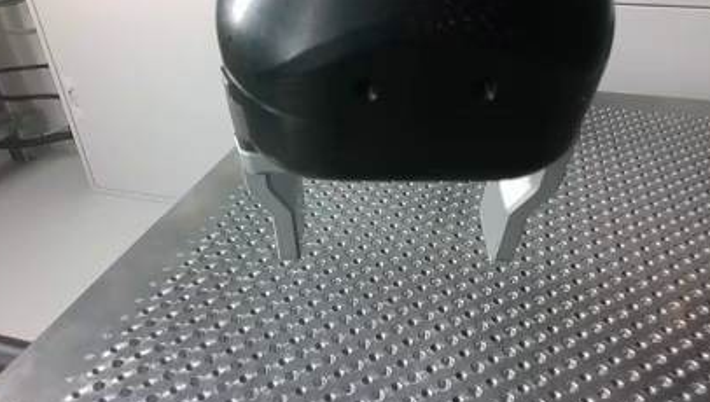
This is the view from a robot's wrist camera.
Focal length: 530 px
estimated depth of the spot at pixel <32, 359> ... 369 mm.
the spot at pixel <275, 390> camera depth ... 346 mm.
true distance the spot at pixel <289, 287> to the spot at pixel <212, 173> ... 213 mm.
